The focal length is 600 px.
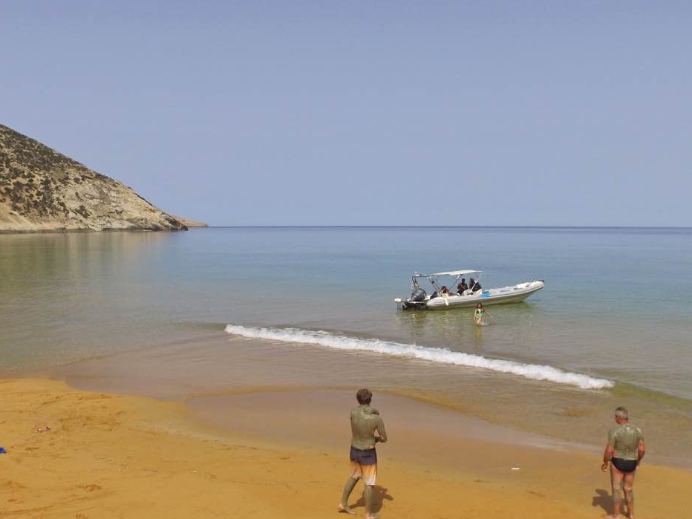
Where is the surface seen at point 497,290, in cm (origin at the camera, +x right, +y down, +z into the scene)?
(831, 175, 3311)

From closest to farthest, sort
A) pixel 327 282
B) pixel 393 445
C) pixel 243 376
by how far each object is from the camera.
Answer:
1. pixel 393 445
2. pixel 243 376
3. pixel 327 282

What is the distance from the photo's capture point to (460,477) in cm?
979

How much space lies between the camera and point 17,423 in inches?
458

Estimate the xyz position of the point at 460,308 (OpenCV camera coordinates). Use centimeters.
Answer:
(609, 263, 3191)

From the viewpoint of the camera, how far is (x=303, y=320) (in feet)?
89.3

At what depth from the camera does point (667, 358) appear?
19317mm

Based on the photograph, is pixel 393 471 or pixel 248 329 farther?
pixel 248 329

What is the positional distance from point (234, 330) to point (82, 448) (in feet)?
44.1

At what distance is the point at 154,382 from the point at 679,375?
47.9ft

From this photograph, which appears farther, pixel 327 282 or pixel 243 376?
pixel 327 282

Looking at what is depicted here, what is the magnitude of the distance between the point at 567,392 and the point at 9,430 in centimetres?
1258

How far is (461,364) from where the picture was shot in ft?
60.6

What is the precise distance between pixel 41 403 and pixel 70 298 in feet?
66.1

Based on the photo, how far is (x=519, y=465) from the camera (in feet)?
34.1

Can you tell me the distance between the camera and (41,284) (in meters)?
36.5

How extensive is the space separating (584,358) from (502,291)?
44.5 feet

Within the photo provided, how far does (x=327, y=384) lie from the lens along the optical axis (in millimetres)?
16025

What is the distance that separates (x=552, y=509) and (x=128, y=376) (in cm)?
1197

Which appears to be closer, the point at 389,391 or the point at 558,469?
the point at 558,469

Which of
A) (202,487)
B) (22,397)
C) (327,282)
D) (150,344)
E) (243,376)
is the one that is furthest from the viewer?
(327,282)

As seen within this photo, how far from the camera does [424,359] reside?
1907 centimetres

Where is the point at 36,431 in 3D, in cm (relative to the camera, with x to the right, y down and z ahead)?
(-578, 321, 1120)
